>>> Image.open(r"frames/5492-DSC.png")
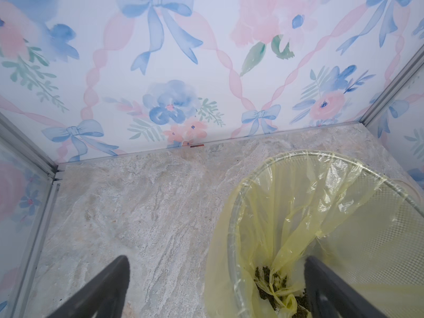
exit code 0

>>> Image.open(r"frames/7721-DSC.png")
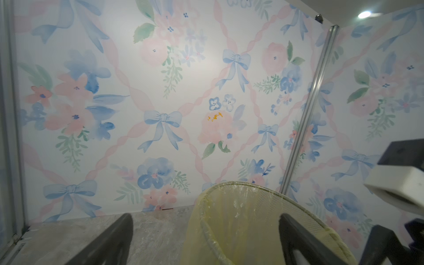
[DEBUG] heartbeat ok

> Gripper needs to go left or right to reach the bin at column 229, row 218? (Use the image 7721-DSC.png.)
right
